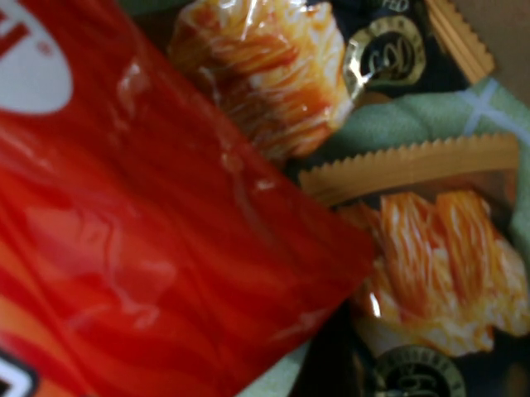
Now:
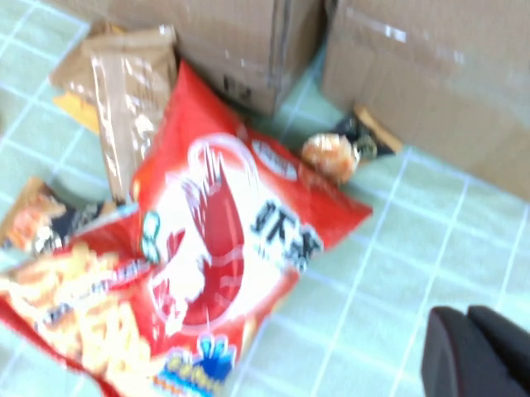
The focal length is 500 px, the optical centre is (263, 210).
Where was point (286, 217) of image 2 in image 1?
out of view
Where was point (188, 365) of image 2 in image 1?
out of view
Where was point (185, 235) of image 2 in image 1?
out of view
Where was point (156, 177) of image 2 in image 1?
out of view
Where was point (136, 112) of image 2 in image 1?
out of view
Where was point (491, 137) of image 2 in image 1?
out of view
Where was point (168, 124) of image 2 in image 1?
out of view
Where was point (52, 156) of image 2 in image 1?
out of view
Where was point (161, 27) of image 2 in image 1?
out of view
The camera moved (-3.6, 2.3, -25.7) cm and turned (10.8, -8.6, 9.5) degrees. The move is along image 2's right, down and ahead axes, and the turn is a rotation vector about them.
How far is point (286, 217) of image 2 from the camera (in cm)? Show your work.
Match in image 1: out of view, so can't triangulate
Depth ≈ 31.1 cm
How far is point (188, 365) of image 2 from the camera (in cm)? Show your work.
Match in image 1: out of view, so can't triangulate
Depth ≈ 29.1 cm
